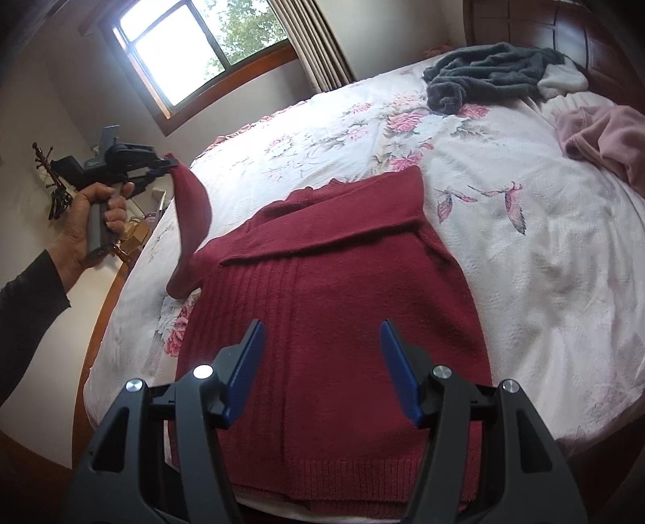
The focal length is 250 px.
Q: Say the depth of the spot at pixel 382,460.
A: That's 0.18 m.
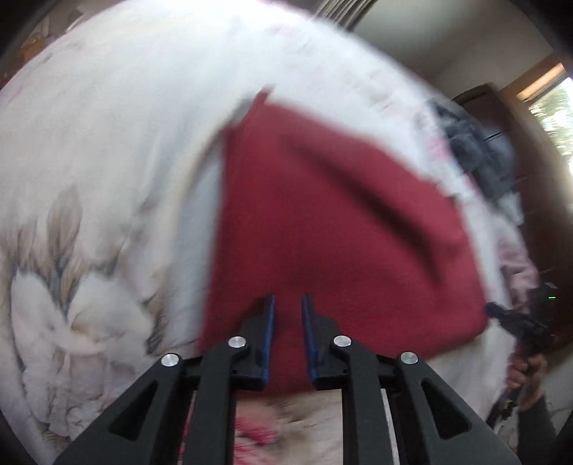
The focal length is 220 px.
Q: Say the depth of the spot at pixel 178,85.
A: That's 0.16 m.
